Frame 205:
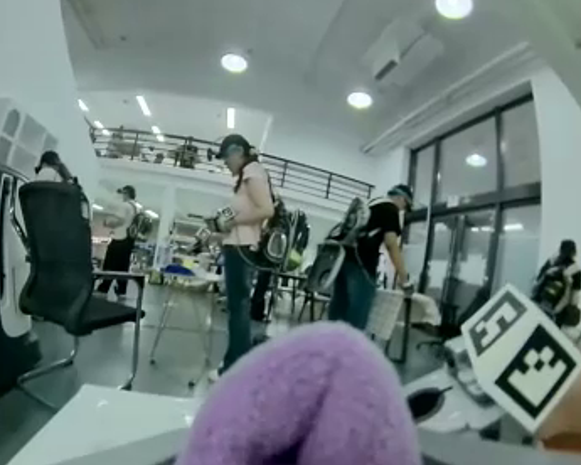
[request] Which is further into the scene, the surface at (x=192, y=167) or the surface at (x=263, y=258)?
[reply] the surface at (x=192, y=167)
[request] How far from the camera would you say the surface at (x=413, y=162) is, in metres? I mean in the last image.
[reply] roughly 6.41 m
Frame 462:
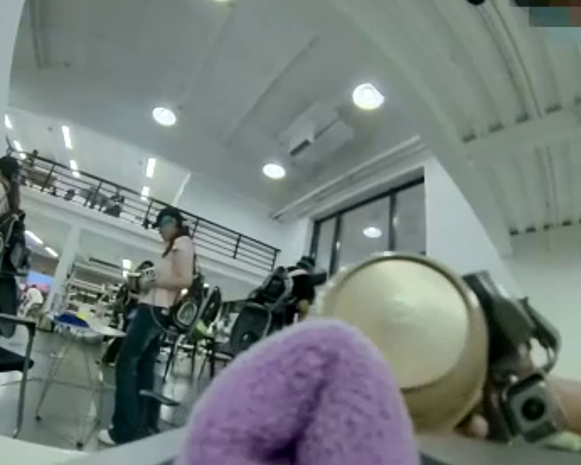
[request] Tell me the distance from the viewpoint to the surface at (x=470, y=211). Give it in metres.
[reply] roughly 3.68 m
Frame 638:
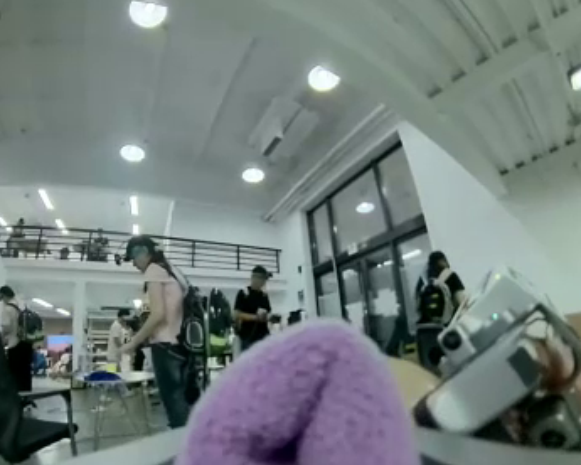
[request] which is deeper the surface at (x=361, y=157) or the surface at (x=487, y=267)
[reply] the surface at (x=361, y=157)
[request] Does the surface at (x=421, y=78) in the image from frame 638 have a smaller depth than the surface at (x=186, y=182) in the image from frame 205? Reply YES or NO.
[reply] YES
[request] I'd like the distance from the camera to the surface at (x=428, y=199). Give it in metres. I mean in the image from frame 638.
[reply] roughly 4.07 m
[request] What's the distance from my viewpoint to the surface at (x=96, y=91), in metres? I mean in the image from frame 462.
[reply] roughly 5.24 m
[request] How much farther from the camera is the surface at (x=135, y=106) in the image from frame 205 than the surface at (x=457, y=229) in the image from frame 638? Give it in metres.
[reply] 3.03 m
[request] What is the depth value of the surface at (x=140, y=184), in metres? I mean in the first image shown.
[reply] roughly 5.58 m
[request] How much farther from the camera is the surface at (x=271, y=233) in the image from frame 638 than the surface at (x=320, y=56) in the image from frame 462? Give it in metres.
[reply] 3.33 m
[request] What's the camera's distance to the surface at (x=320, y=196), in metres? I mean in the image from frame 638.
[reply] roughly 6.79 m
